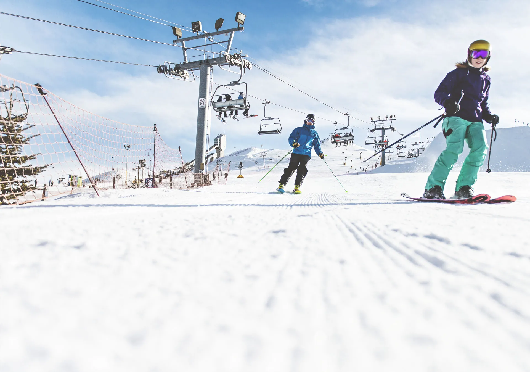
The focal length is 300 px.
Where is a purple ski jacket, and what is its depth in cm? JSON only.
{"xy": [469, 90], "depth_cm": 302.0}
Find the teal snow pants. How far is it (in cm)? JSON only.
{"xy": [457, 148], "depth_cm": 301.3}
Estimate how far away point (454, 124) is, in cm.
303.2
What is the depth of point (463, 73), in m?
3.05
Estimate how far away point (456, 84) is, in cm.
307.7
